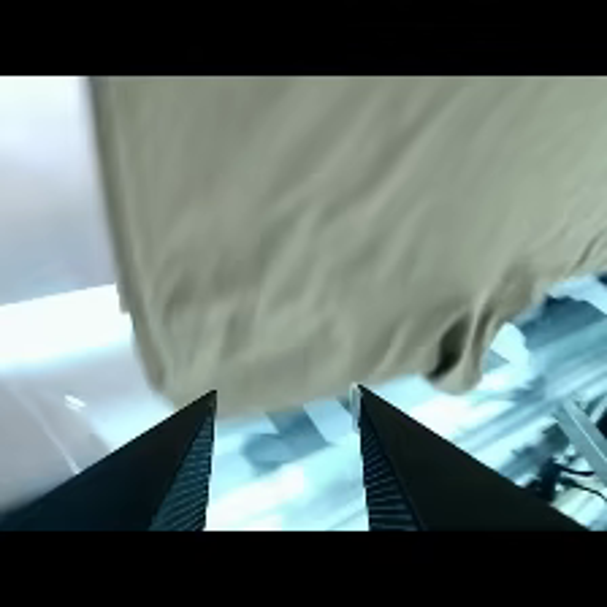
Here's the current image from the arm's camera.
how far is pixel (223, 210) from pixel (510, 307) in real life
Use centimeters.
29.9 centimeters
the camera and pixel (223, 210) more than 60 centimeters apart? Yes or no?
No
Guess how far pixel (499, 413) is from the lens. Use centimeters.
59.3 centimeters
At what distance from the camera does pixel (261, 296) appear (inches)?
12.3 inches
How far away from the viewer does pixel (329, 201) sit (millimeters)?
300 millimeters
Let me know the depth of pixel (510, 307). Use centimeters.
48.9 centimeters
